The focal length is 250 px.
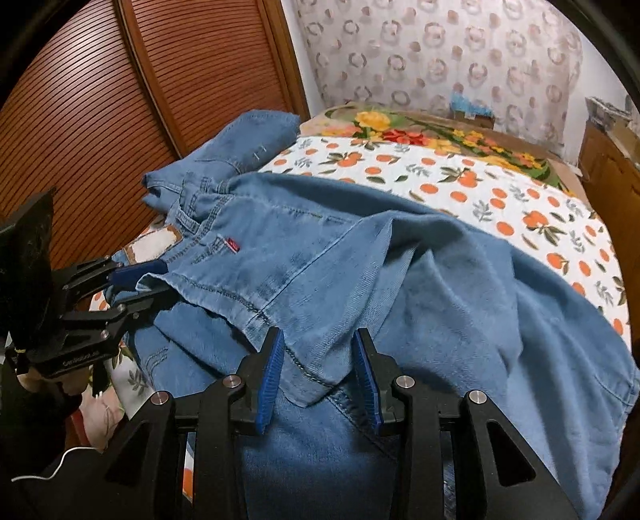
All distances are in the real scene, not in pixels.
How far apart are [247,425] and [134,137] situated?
3.096ft

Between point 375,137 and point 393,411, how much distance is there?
0.987 m

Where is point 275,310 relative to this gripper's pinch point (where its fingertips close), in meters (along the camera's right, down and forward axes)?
(-0.025, -0.016, 0.001)

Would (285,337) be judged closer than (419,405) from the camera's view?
No

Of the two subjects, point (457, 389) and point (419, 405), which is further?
point (457, 389)

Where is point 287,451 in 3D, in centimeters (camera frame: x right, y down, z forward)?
(-1.4, 7.8, 8.8)

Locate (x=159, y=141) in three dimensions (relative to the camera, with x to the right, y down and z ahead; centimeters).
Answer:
(-57.7, -46.8, 66.9)

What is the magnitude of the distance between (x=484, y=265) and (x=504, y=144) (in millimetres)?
1131

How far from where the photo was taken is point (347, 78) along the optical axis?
157.6 cm

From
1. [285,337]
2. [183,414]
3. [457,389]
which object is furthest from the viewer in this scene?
[285,337]

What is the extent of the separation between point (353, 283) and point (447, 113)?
196.1cm

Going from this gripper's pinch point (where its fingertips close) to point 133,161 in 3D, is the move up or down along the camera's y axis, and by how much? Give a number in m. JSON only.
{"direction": "up", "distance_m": 0.415}

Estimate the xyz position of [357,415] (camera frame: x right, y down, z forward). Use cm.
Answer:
(1.7, 6.4, 9.8)

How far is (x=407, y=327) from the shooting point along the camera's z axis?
121mm

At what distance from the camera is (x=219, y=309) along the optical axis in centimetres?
14.0

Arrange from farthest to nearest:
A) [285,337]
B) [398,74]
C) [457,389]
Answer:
[398,74] > [285,337] > [457,389]

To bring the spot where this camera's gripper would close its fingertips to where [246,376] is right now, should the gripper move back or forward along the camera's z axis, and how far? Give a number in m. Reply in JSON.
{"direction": "back", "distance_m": 0.049}

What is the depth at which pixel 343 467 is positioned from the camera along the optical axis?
82 millimetres

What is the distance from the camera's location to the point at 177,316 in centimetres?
14.5

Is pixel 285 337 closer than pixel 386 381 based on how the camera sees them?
No

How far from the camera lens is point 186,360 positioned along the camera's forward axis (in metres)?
0.129

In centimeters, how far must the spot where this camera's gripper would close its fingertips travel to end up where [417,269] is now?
6.8

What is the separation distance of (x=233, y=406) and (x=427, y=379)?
8.2 cm

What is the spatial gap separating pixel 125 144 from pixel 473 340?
3.191 ft

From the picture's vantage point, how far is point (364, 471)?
0.080 metres

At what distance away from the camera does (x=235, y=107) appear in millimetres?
837

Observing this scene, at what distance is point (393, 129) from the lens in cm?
92.0
